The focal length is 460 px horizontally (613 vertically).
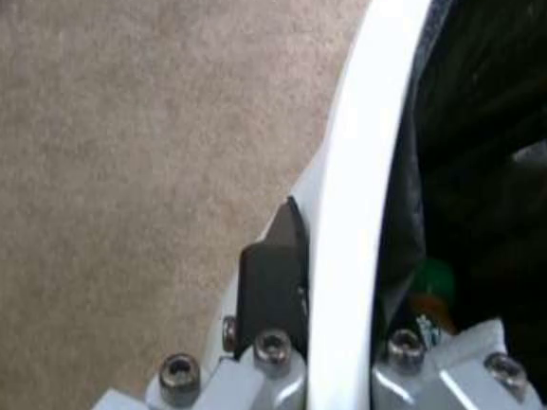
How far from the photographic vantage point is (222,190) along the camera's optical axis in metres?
0.51

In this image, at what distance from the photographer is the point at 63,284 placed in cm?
43.6

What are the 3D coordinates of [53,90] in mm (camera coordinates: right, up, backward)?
(-251, 98, -529)

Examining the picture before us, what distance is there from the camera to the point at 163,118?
0.54 metres

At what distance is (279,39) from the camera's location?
25.00 inches

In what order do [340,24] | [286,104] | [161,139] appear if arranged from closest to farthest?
[161,139]
[286,104]
[340,24]

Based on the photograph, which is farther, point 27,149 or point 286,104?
point 286,104

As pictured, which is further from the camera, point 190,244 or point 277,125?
point 277,125

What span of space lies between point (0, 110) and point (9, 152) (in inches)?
1.82

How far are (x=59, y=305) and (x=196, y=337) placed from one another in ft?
0.43

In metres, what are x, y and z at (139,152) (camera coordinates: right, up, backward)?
(-0.148, 0.043, -0.516)

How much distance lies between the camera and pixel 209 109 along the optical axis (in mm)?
561

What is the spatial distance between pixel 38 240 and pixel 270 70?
316 mm

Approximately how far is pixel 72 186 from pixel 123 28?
0.19 metres

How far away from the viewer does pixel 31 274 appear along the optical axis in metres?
0.43

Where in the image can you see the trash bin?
[362,180]

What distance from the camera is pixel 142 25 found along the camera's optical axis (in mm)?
599

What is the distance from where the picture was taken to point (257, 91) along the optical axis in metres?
0.59
